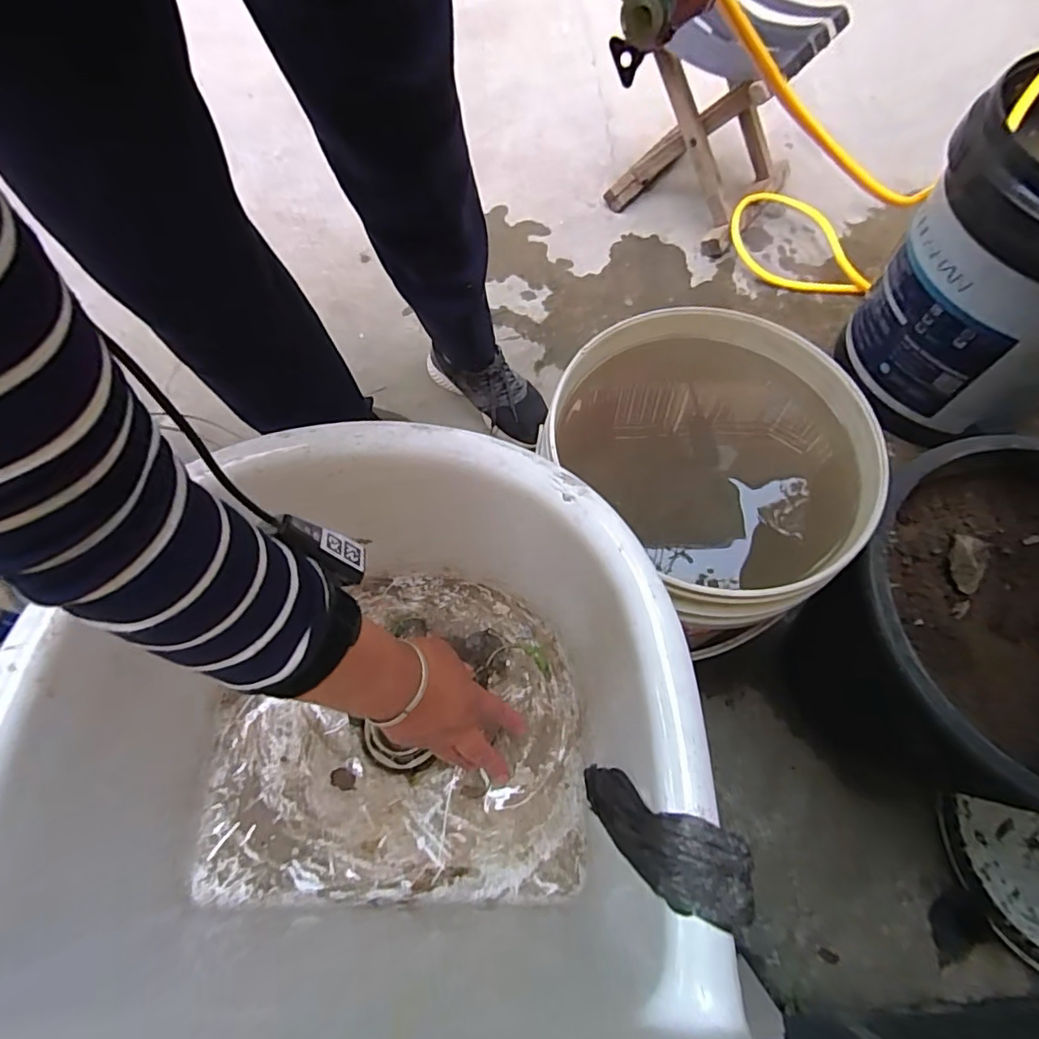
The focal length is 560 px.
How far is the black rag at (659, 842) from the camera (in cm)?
36.6
